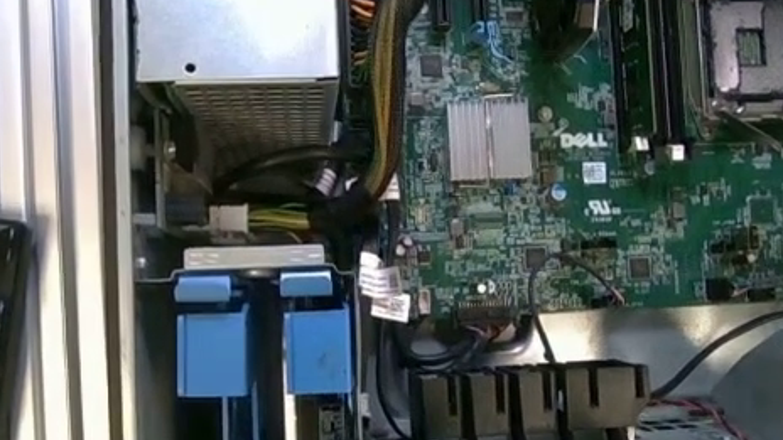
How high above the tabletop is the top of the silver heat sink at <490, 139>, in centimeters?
2.1 centimeters

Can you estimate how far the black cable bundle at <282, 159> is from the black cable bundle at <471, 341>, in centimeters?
14.5 centimeters

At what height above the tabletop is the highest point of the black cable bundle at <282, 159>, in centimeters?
10.0 centimeters

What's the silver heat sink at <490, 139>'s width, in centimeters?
4.3 centimeters

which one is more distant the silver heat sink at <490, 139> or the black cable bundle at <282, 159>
the silver heat sink

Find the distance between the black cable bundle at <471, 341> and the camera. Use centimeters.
34.7 centimeters

